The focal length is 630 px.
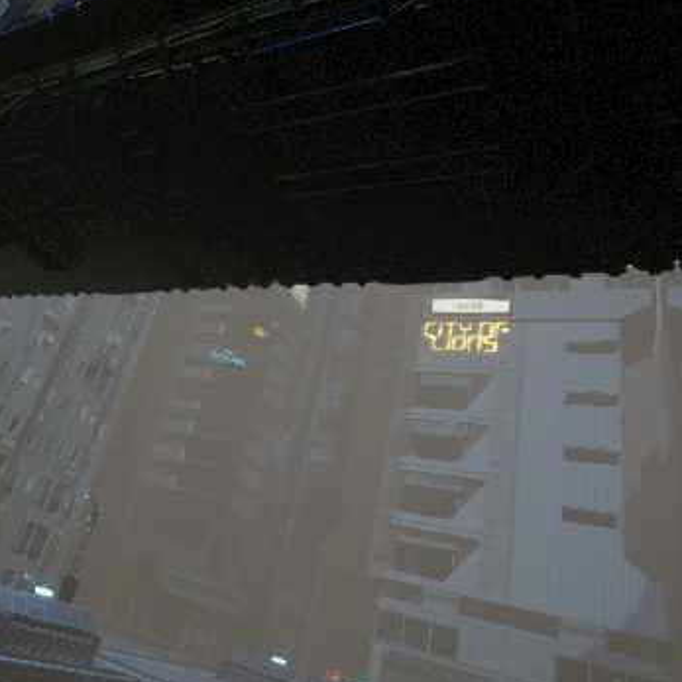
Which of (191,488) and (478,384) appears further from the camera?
(478,384)

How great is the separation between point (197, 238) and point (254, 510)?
2435 inches

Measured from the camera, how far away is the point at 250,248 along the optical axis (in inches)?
380

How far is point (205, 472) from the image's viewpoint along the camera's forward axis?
62.0 m

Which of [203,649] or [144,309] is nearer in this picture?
[144,309]

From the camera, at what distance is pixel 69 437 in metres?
42.9

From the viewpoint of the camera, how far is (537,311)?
7736 centimetres

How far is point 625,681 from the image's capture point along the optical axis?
59.3 metres

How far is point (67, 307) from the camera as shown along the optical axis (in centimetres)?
4233

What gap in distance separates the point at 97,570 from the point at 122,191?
59608 mm

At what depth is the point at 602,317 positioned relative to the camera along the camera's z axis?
74.5m

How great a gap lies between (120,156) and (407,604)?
66.0 meters

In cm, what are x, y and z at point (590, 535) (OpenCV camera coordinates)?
(2216, 1744, 6501)

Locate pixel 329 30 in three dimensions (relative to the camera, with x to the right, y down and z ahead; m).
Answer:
(-0.13, -3.02, 5.90)

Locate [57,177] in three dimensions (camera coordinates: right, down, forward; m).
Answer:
(-4.31, -2.49, 8.81)

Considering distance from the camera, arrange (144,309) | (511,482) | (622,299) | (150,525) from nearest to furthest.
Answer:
(144,309)
(150,525)
(511,482)
(622,299)

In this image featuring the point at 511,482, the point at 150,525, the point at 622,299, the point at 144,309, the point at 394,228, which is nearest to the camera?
the point at 394,228

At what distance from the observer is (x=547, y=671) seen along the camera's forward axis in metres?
61.1

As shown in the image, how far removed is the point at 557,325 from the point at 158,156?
7253cm

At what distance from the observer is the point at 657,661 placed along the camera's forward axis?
6287 cm

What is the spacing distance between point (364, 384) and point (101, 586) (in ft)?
122

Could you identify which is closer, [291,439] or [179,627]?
[179,627]

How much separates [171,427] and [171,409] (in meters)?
2.04
